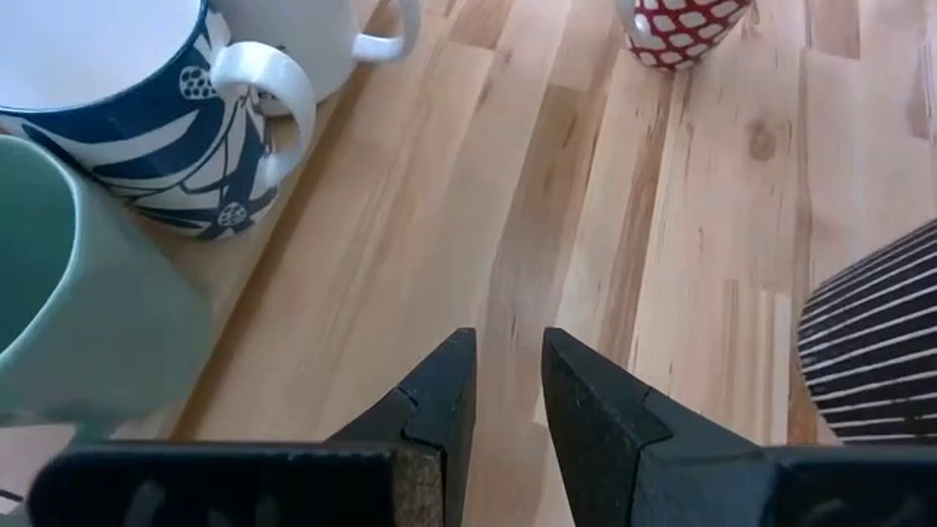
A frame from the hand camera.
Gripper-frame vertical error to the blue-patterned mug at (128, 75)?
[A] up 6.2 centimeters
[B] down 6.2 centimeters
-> A
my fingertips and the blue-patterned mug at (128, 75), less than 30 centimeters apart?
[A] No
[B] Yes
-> B
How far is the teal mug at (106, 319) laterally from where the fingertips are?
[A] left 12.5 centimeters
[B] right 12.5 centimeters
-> A
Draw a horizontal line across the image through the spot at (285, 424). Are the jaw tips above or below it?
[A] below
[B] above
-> B
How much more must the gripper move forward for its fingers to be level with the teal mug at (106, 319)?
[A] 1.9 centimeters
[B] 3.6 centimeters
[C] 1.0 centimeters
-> B
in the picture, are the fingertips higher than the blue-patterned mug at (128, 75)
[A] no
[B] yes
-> A
